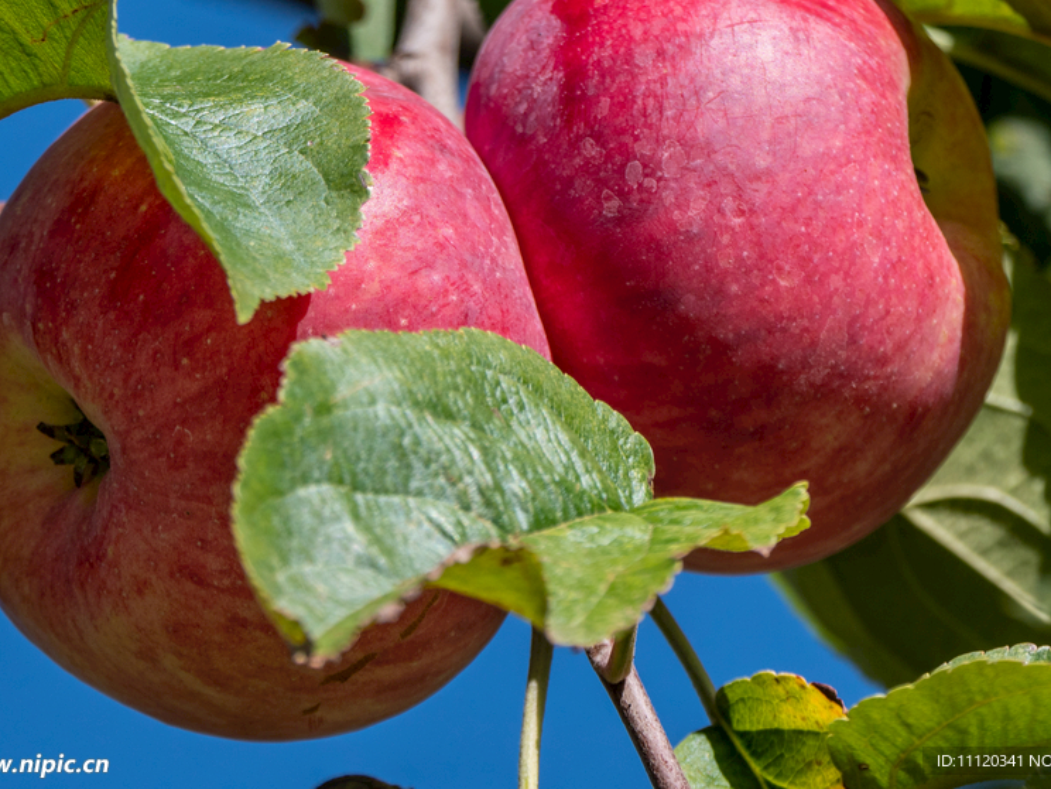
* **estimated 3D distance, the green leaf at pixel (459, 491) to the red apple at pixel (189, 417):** 3.8 cm
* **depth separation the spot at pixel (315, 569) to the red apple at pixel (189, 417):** 3.6 cm
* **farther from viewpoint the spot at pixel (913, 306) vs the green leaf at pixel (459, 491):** The spot at pixel (913, 306)
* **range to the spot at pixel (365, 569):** 16.6 cm
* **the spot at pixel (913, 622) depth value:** 30.0 cm
